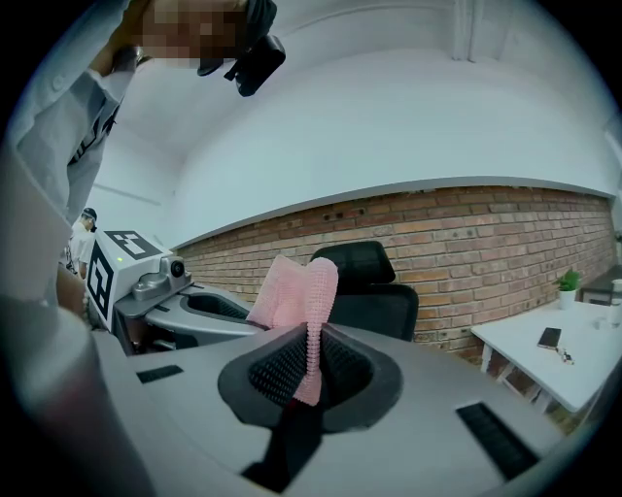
In terms of distance to the camera, between the point at (198, 185) and the point at (334, 317) the larger belongs to the point at (198, 185).
The picture puts the point at (191, 150) at a depth of 150.0 cm.
In camera coordinates, the chair at (365, 286) has a depth of 63.4 cm.
The camera's distance to the point at (263, 183) comes out to 87.7 cm.
